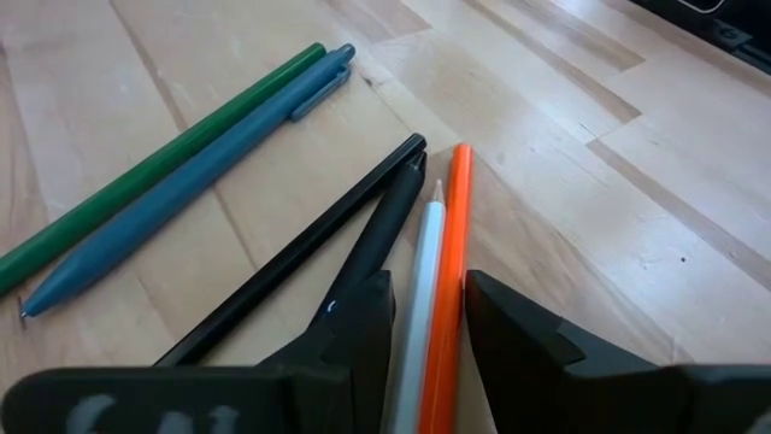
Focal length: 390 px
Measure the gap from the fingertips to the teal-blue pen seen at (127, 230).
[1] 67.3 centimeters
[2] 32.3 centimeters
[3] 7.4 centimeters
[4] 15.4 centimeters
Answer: [3]
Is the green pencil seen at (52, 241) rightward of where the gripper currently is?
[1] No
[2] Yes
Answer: [1]
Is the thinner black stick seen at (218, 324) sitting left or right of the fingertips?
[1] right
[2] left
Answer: [2]
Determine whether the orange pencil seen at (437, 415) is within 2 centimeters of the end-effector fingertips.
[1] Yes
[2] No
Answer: [2]
